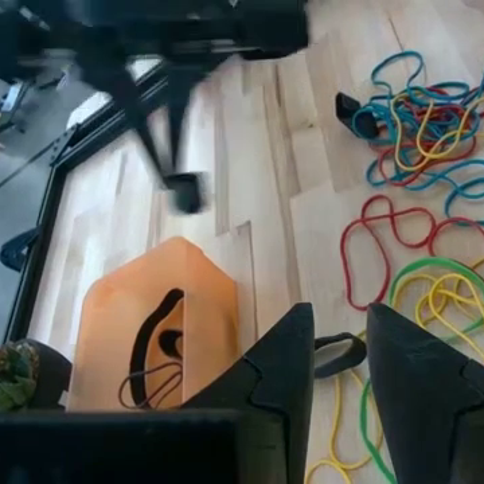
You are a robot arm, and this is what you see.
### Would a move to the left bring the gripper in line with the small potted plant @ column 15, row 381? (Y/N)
Y

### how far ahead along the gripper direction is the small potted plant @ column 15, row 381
about 0.215 m

